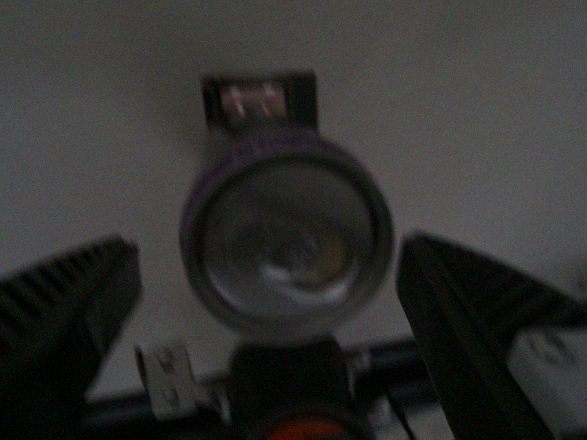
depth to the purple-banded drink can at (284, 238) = 9.4 cm
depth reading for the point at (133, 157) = 21.9 cm
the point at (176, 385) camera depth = 28.7 cm
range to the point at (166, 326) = 26.5 cm
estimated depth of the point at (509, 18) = 23.1 cm
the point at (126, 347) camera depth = 26.5 cm
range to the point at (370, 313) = 29.6 cm
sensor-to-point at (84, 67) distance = 19.7 cm
